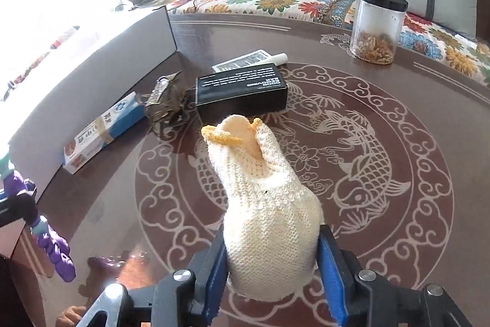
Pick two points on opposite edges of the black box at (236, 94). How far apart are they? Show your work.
Physical size: about 10.1 cm
Endpoints: (195, 102), (287, 85)
Apparent size = sqrt((287 - 195)^2 + (102 - 85)^2) = 94 px
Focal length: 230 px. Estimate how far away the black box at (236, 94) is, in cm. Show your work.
Depth = focal length * physical size / apparent size = 230 * 10.1 / 94 = 24.7 cm
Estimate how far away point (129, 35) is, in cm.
27.5
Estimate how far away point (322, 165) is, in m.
0.225
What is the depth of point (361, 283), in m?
0.074
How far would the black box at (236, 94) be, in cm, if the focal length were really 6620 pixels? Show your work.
Depth = focal length * physical size / apparent size = 6620 * 10.1 / 94 = 711.3 cm
